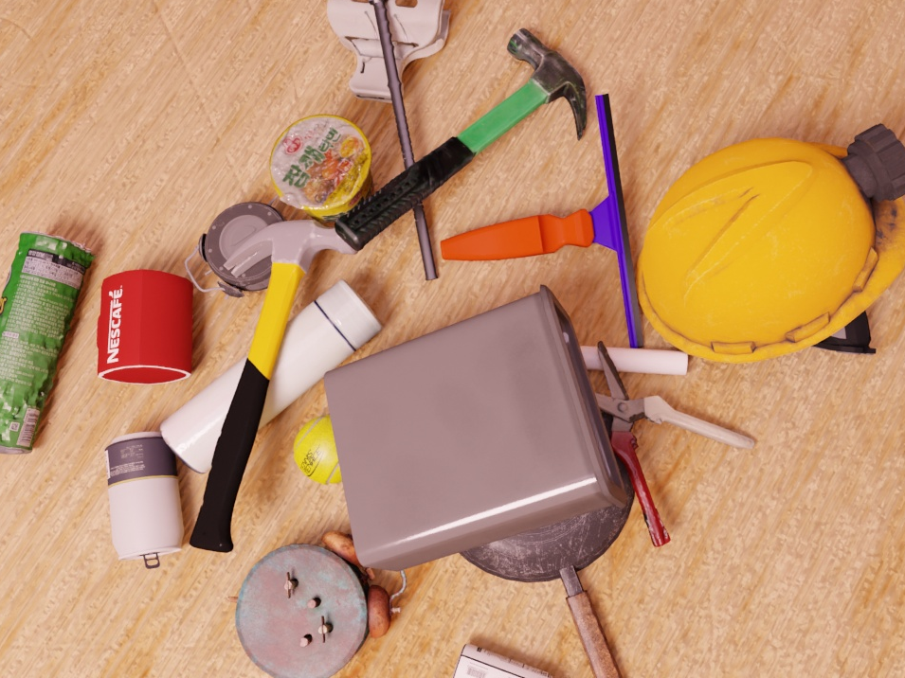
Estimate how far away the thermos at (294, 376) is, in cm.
85.4
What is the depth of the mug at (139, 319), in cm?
87.6
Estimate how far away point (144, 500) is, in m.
0.805
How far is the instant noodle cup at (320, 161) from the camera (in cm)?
87.3
